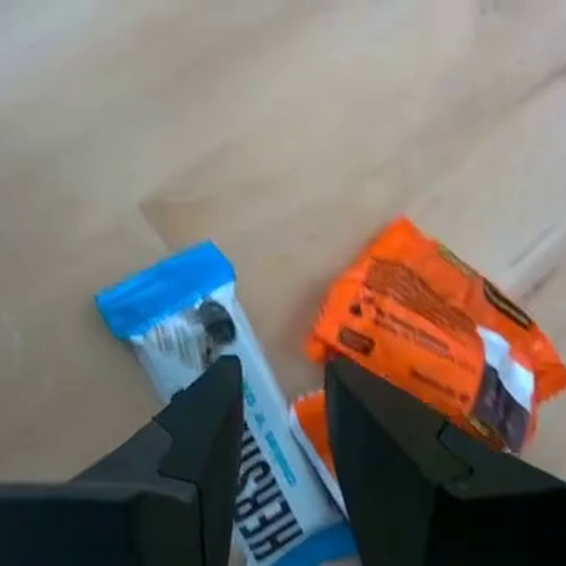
If a robot mixed up left and right and fetched what it thought was the right one of the blue-and-white bar @ (264, 422) and the orange candy @ (436, 330) in this image, which would it bring, the orange candy @ (436, 330) or the blue-and-white bar @ (264, 422)?
the blue-and-white bar
When the blue-and-white bar @ (264, 422) and the orange candy @ (436, 330) are slid together sideways, which edge of the blue-and-white bar @ (264, 422) makes contact, right or left?
right
If a horizontal line sweeps up the photo from its bottom edge, which would it touch first, the blue-and-white bar @ (264, 422) or the orange candy @ (436, 330)?
the blue-and-white bar
If you index the photo as a matrix with rows counted from the top, does the blue-and-white bar @ (264, 422) sit in an earlier row than the orange candy @ (436, 330)?
no
